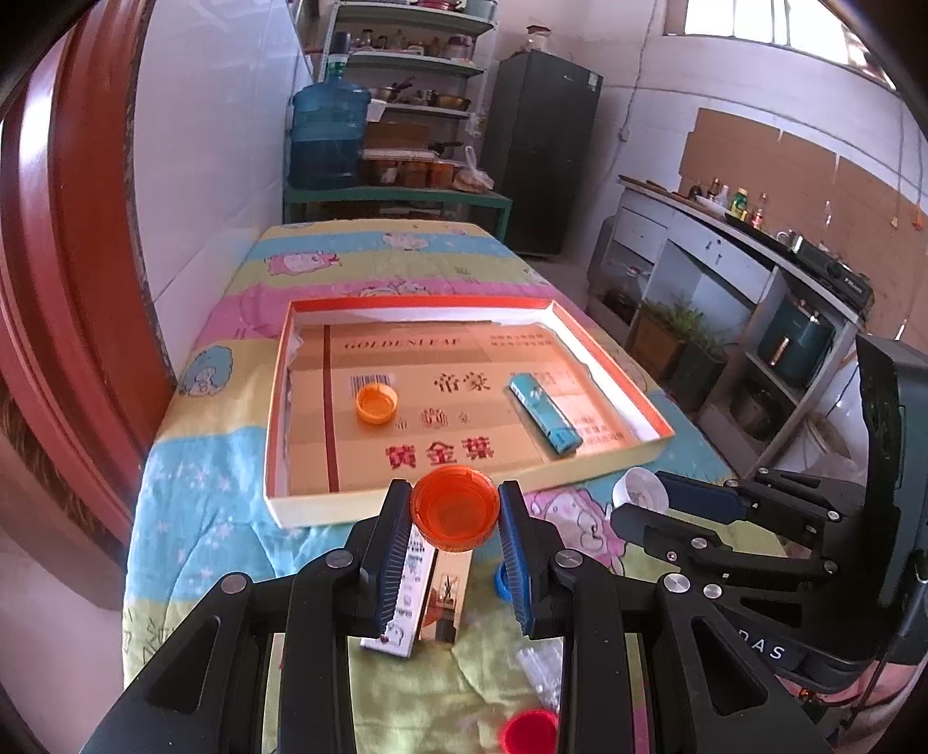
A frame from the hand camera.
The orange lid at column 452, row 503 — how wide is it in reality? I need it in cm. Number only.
3.0

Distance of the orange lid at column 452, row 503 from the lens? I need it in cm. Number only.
12.2

